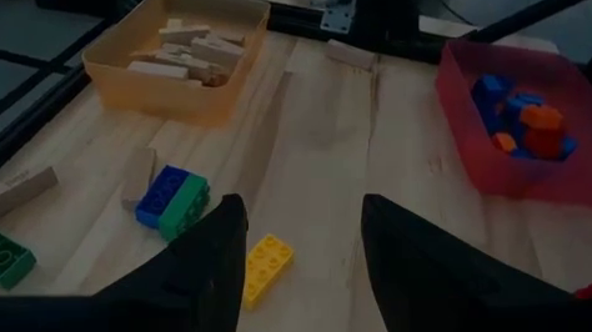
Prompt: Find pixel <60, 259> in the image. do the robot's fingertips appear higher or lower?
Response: Higher

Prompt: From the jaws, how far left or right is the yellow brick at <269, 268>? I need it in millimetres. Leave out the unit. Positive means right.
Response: -13

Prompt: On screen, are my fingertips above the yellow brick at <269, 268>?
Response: Yes

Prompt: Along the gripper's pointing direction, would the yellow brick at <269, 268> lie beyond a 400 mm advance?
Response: No

